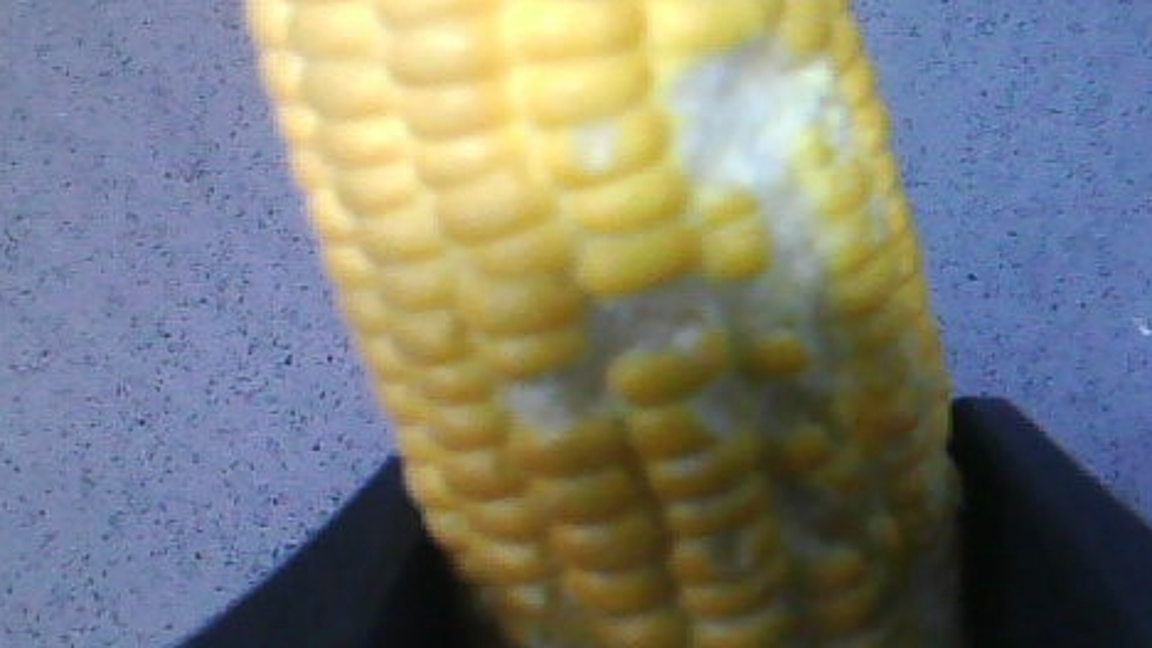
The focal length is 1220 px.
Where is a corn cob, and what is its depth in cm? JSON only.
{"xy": [562, 62], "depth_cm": 8.0}
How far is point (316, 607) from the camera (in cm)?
8.3
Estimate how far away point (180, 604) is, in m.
0.43
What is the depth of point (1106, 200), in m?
0.48
